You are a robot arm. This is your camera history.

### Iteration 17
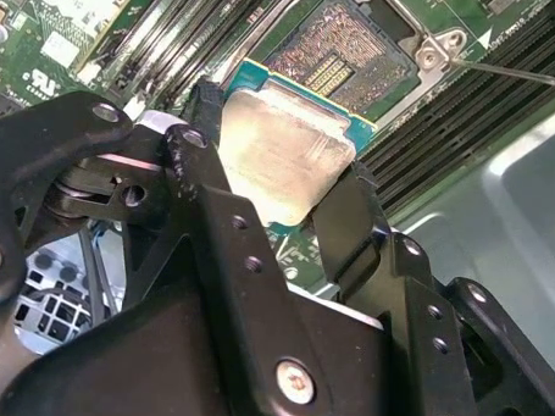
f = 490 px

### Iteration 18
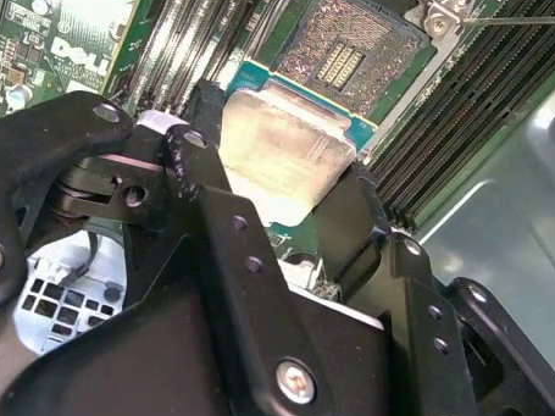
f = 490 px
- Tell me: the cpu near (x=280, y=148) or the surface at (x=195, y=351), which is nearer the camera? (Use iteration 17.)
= surface at (x=195, y=351)
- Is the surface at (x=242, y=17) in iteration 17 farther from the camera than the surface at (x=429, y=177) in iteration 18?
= nope
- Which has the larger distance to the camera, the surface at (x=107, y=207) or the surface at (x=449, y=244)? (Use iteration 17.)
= surface at (x=449, y=244)
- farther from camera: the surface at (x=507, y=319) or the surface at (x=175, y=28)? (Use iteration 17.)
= surface at (x=175, y=28)
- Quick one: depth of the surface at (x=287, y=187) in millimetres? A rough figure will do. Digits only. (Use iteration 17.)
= 152
